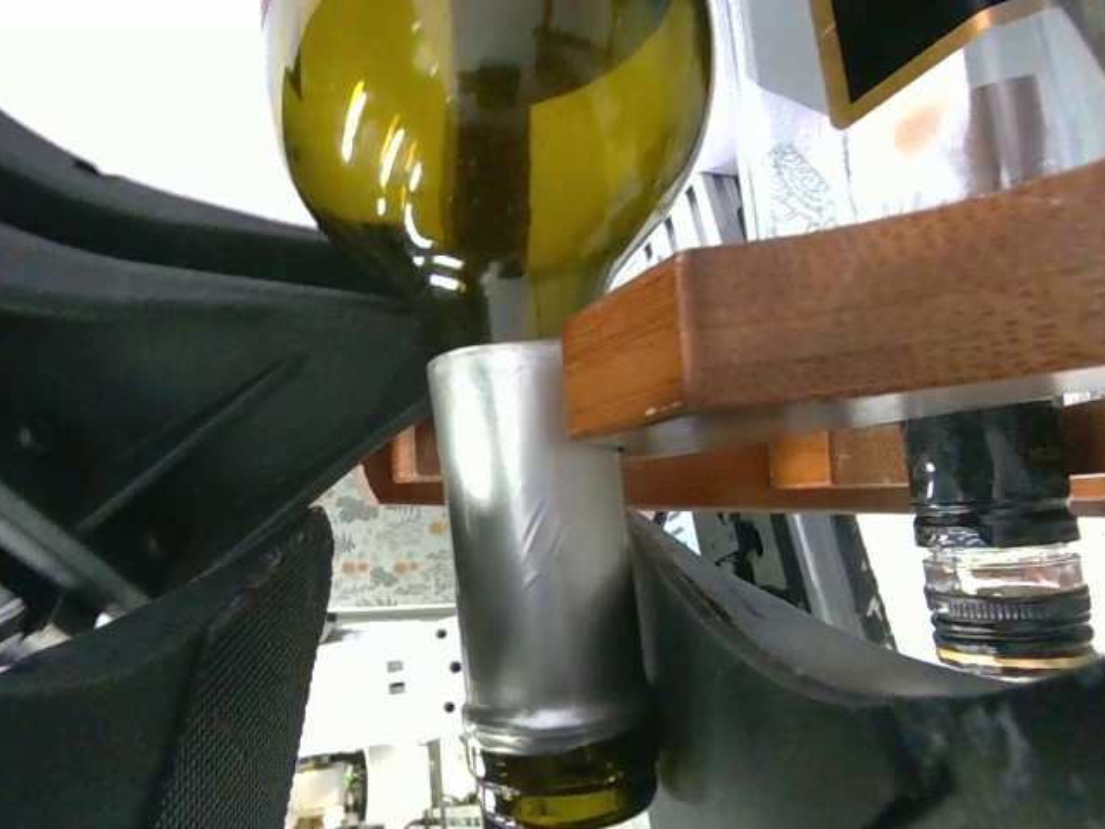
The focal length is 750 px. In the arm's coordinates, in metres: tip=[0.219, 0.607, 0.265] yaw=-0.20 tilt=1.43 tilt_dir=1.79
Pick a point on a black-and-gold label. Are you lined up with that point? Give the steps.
Black-and-gold label: at (884, 38)
Spot straight below the gripper: (469, 514)
Error right in the image ≈ 0.054 m
Error up in the image ≈ 0.087 m
Image right, in the arm's axes = (cos(yaw), sin(yaw)) = (cos(-0.20), sin(-0.20)) = (0.980, -0.199)
Image up, in the arm's axes = (-sin(yaw), cos(yaw)) = (0.199, 0.980)
Move = error right × image right + error up × image up = 0.054 × (0.980, -0.199) + 0.087 × (0.199, 0.980) = (0.070, 0.075) m
Target = tip + move = (0.219, 0.607) + (0.070, 0.075) = (0.289, 0.682) m
Length of the move = √(0.070² + 0.075²) = 0.103 m
Lined up (within 0.02 m)? 0.103 ≥ 0.02, so no
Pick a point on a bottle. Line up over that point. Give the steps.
Bottle: at (494, 120)
Spot straight below the gripper: (469, 514)
Error right in the image ≈ 0.062 m
Error up in the image ≈ 0.043 m
Image right, in the arm's axes = (cos(yaw), sin(yaw)) = (cos(-0.20), sin(-0.20)) = (0.980, -0.199)
Image up, in the arm's axes = (-sin(yaw), cos(yaw)) = (0.199, 0.980)
Move = error right × image right + error up × image up = 0.062 × (0.980, -0.199) + 0.043 × (0.199, 0.980) = (0.069, 0.030) m
Target = tip + move = (0.219, 0.607) + (0.069, 0.030) = (0.288, 0.637) m
Length of the move = √(0.069² + 0.030²) = 0.075 m
Already lined up (within 0.02 m)? 0.075 ≥ 0.02, so no
